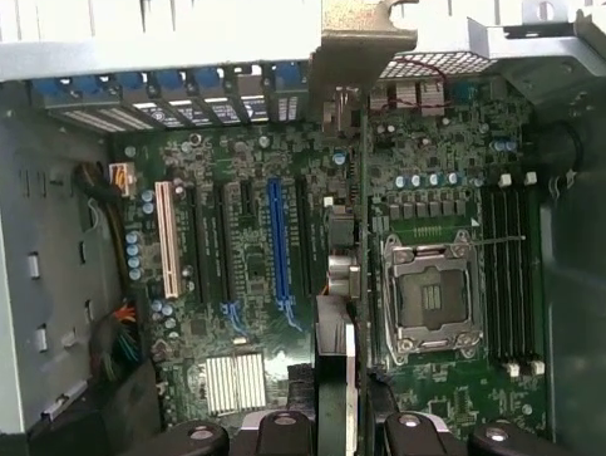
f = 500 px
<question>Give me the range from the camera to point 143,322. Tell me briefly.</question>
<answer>It's roughly 14.3 in from the lens.</answer>
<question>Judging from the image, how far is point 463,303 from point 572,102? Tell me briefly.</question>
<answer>Approximately 6.5 in.</answer>
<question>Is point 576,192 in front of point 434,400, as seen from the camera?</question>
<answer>yes</answer>
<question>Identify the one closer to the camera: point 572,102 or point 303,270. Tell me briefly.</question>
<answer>The nearer one is point 572,102.</answer>
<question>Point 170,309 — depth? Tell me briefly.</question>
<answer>The depth is 14.7 in.</answer>
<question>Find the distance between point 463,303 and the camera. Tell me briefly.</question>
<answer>It's roughly 15.1 in from the lens.</answer>
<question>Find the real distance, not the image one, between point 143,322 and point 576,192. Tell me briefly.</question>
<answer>I'd say 12.6 in.</answer>
